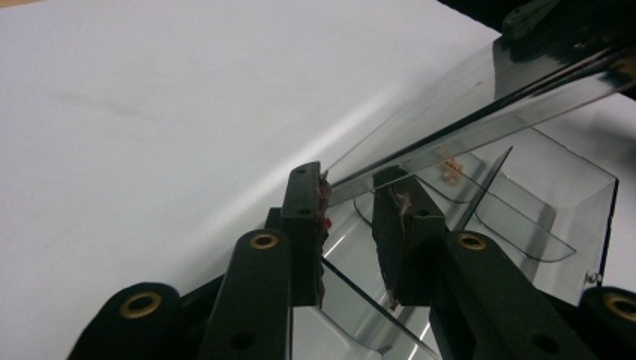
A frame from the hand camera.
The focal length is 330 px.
What's the spatial distance between the spot at pixel column 95, row 44 and the spot at pixel column 539, row 168? I need it in cm. 34.9 centimeters
I want to know how far the spot at pixel column 210, row 213 is from the spot at pixel column 62, row 39. I need it in cm. 19.8 centimeters
Please tell me whether the spot at pixel column 95, row 44 or the spot at pixel column 210, row 213 is farther from the camera. the spot at pixel column 95, row 44
Using depth, how far is the spot at pixel column 581, row 183 from the spot at pixel column 332, row 51? I need it in cm. 22.9 centimeters
